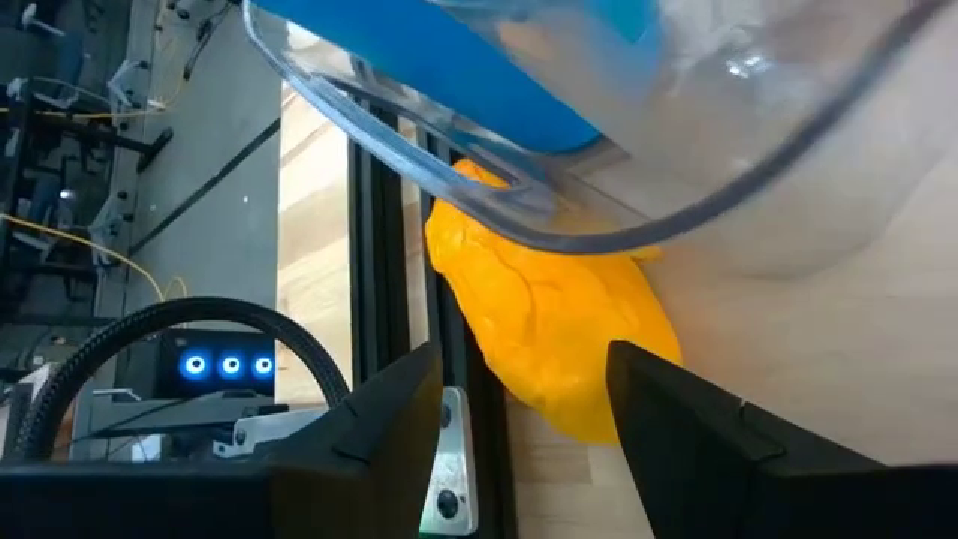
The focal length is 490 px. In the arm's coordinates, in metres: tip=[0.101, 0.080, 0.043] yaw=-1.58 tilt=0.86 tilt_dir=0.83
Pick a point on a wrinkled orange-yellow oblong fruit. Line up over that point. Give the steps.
Wrinkled orange-yellow oblong fruit: at (550, 304)
Where the gripper would land: (577, 358)
Gap right in the picture ≈ -0.007 m
Gap up in the picture ≈ 0.015 m
Picture right, in the arm's axes = (cos(yaw), sin(yaw)) = (cos(-1.58), sin(-1.58)) = (-0.009, -1.000)
Picture up, in the arm's axes = (-sin(yaw), cos(yaw)) = (1.000, -0.009)
Move = gap right × picture right + gap up × picture up = -0.007 × (-0.009, -1.000) + 0.015 × (1.000, -0.009) = (0.015, 0.007) m
Target = tip + move = (0.101, 0.080) + (0.015, 0.007) = (0.116, 0.087) m
Distance to move = √(0.015² + 0.007²) = 0.017 m
Lined up before moving (within 0.02 m)? 0.017 < 0.02, so yes
